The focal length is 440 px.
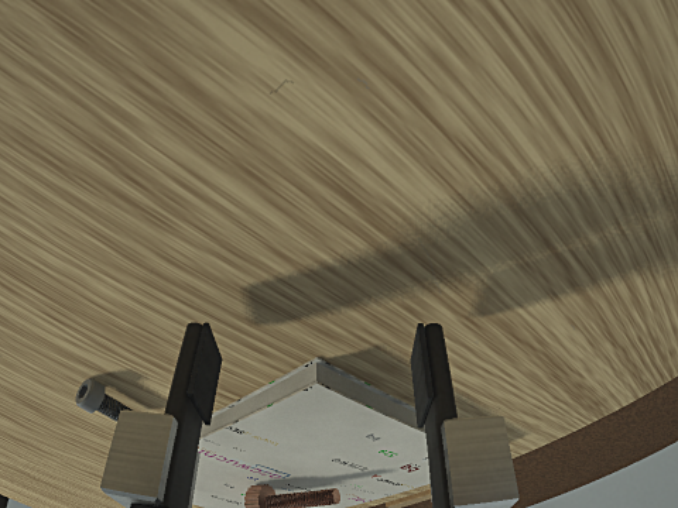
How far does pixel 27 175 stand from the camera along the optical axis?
0.107m

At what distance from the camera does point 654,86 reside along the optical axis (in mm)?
92

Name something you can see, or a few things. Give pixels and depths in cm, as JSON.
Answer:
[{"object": "bolt", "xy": [98, 400], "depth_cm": 17.6}, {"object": "book", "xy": [312, 440], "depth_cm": 19.6}]

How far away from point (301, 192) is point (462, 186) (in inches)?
1.70

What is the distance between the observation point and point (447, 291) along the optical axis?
144 mm

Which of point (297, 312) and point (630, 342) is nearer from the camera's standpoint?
point (297, 312)

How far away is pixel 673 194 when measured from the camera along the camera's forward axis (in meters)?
0.116

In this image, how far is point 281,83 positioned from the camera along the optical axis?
0.095m

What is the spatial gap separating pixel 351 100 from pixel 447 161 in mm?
30

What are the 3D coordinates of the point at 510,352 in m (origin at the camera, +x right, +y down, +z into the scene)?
(0.071, 0.041, 0.171)

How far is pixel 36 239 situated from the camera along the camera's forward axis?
0.124 meters

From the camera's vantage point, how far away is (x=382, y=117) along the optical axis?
102 millimetres

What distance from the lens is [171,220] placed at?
0.398 ft

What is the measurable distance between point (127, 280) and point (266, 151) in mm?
70

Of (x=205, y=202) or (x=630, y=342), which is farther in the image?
(x=630, y=342)

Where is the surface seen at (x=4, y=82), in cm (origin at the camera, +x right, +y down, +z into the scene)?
(-8.8, -4.5, 8.7)

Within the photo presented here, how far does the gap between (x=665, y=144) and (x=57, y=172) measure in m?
0.178
